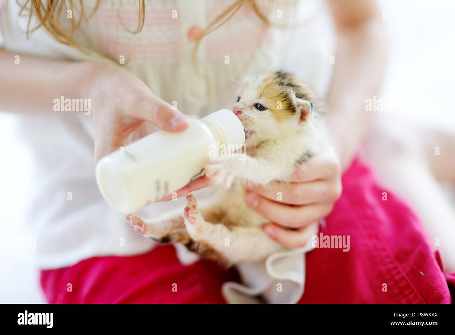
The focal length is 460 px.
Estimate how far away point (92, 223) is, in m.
0.416
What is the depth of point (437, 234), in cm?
43.3
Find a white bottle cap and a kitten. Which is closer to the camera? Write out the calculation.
White bottle cap: at (229, 126), depth ~ 28.4 cm
Kitten: at (263, 164), depth ~ 32.8 cm
Compare the depths: 28.4 < 32.8
Answer: white bottle cap
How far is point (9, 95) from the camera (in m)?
0.388
